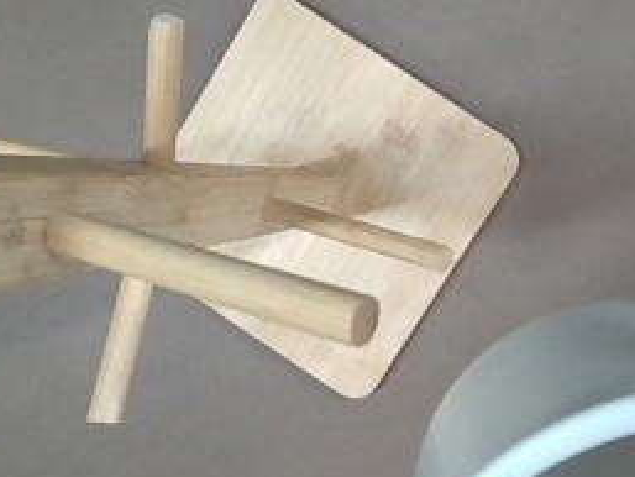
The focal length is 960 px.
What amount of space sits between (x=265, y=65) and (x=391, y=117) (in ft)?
0.236

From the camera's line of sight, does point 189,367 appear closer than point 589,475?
No

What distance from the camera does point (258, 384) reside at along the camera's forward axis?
0.534m

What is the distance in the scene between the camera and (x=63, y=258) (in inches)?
8.47

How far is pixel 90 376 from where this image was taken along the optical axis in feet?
1.824

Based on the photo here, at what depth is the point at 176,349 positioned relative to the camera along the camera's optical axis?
54.4 centimetres

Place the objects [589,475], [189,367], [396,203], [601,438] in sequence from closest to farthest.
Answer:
1. [601,438]
2. [589,475]
3. [396,203]
4. [189,367]

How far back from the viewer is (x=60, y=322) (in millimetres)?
559

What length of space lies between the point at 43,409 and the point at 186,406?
8.5 centimetres

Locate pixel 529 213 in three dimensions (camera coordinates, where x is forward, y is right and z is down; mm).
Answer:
(494, 112, -13)

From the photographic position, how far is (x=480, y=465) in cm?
12.1

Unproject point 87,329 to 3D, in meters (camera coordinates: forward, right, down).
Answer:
(0.555, -0.126, 0.052)

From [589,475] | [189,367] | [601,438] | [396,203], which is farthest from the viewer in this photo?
[189,367]

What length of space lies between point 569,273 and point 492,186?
2.40 inches

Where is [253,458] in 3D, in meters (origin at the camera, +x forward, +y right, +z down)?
(0.537, -0.034, 0.123)

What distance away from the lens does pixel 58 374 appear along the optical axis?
1.839ft

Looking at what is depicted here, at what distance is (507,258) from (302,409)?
0.459 ft

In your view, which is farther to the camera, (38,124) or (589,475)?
(38,124)

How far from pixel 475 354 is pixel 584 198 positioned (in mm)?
101

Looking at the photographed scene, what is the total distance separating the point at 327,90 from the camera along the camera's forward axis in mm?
504

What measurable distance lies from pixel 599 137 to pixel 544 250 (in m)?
0.065

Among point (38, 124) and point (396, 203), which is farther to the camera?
point (38, 124)

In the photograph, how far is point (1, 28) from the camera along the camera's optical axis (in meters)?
0.557
